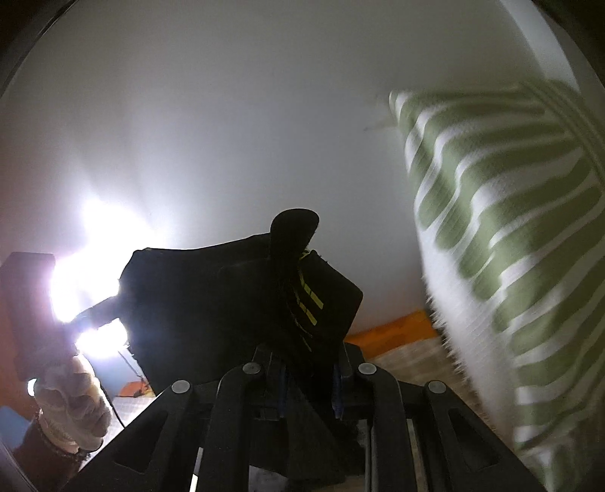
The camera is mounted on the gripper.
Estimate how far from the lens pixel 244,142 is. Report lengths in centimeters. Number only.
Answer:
34.6
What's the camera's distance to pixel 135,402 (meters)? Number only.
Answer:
0.567
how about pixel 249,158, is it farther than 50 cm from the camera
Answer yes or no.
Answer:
no
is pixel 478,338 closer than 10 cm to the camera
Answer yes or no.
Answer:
no
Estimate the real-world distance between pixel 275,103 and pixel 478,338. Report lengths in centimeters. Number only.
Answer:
46.5
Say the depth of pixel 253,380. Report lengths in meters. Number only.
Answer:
0.076
